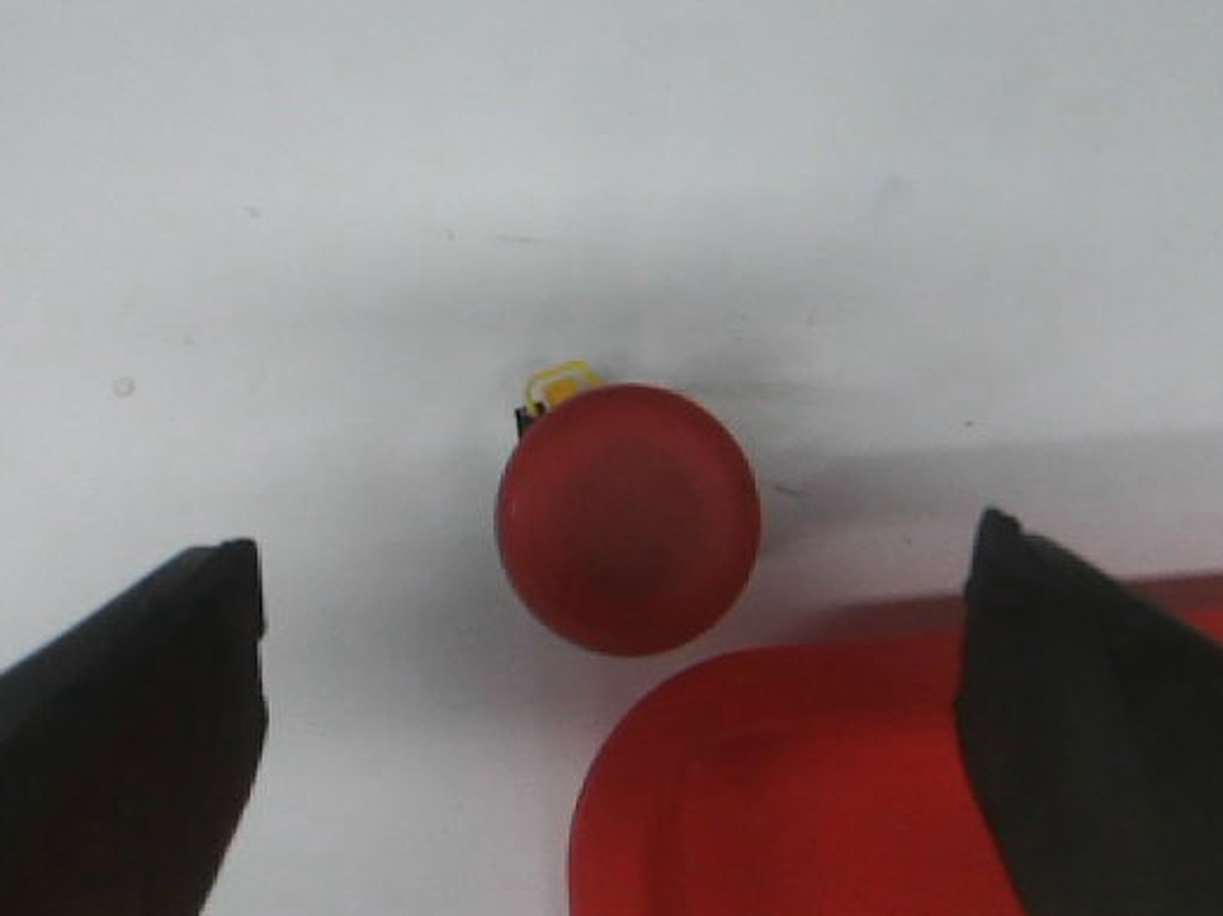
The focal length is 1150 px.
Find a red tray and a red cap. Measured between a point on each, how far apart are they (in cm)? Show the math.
Red tray: at (846, 810), depth ≈ 24.1 cm
Red cap: at (631, 518), depth ≈ 17.1 cm
Difference across the image ≈ 8.4 cm
Depth difference = 24.1 - 17.1 = 7.0 cm
Distance = sqrt(difference across the image^2 + depth difference^2) = sqrt(8.4^2 + 7.0^2) = 10.9 cm
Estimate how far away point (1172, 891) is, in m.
0.078
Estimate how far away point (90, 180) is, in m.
0.243
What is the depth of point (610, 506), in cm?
17.1
